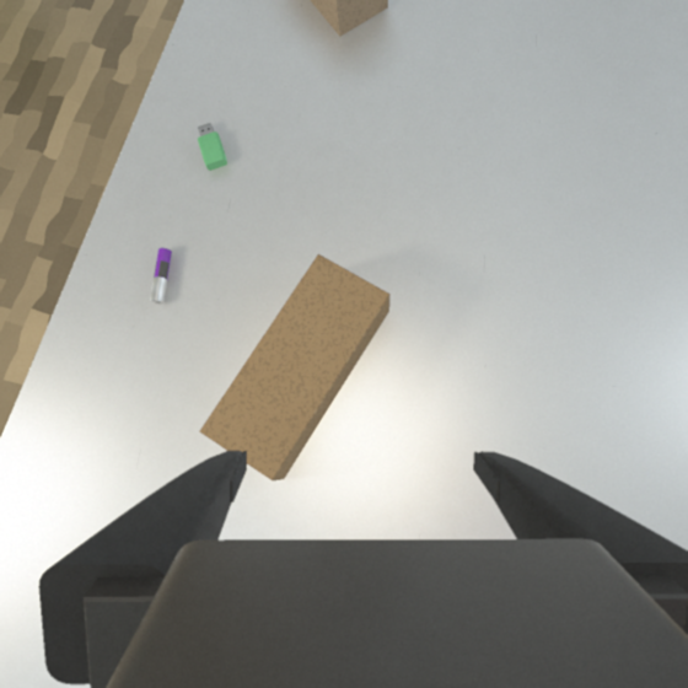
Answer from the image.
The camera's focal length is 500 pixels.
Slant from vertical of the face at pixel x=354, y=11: 0°
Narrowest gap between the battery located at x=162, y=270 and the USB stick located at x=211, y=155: 0.08 m
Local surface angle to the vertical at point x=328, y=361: 90°
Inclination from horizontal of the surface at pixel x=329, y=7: 90°
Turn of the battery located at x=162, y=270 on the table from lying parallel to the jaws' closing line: 86°
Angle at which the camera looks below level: 76°
